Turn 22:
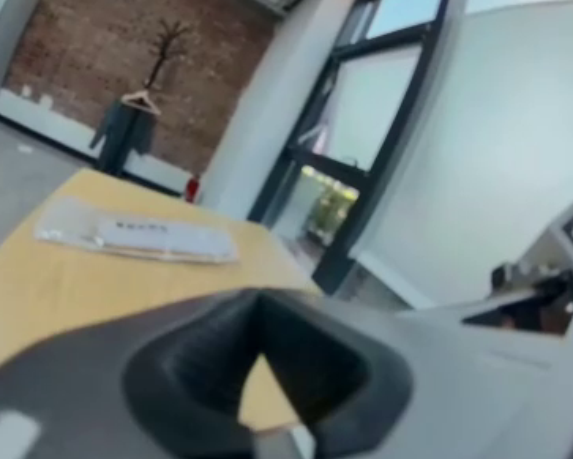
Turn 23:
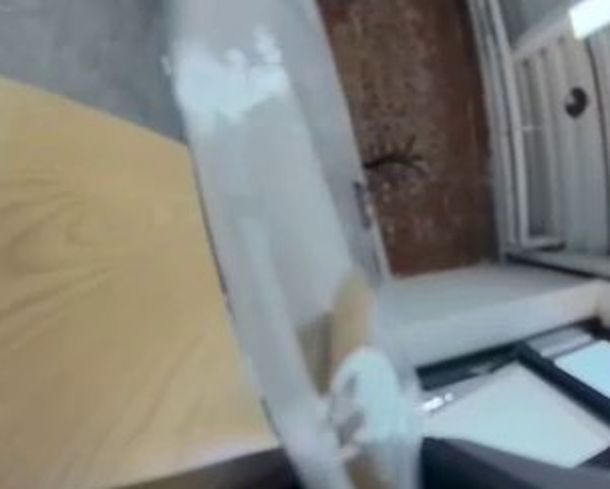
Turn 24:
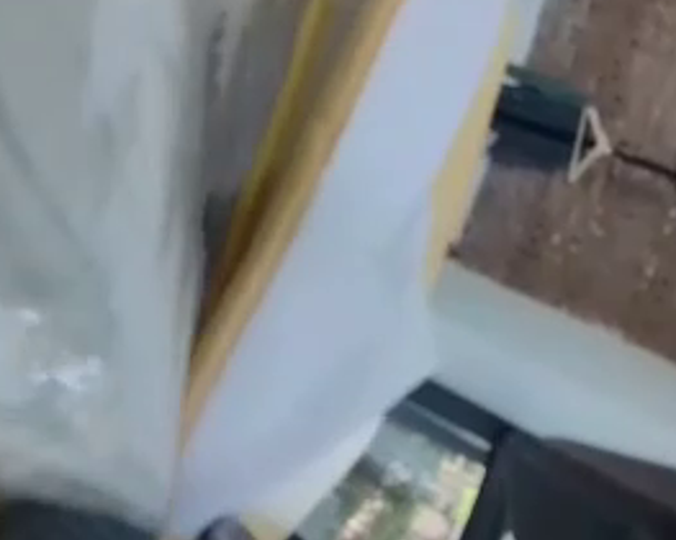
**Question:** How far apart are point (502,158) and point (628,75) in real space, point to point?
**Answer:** about 0.93 m

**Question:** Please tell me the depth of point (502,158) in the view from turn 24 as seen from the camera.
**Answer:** about 2.25 m

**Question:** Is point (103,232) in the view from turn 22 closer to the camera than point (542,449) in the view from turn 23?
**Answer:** yes

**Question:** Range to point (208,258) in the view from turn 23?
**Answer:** about 0.42 m

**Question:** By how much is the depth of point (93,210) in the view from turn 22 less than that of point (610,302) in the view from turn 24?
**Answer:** 1.65 m

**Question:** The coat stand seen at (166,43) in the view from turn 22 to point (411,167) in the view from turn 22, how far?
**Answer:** about 2.35 m

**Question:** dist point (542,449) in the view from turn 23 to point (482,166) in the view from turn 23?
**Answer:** about 2.41 m

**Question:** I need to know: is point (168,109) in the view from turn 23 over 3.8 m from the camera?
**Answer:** no

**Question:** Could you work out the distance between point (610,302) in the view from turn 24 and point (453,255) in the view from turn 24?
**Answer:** about 1.02 m

